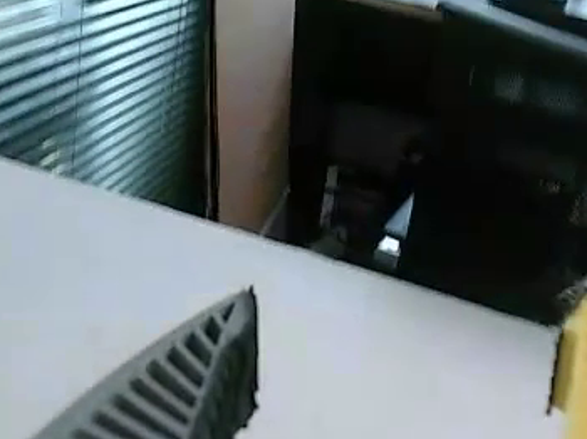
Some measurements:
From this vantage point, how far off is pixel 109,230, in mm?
Depth: 619 millimeters.

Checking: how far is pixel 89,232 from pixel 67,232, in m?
Around 0.017 meters.

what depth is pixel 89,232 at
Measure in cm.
Somewhere near 61.3 centimeters.

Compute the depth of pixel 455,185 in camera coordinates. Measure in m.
About 0.714 meters from the camera.

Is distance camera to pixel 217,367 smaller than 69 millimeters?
no

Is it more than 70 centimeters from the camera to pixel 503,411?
no

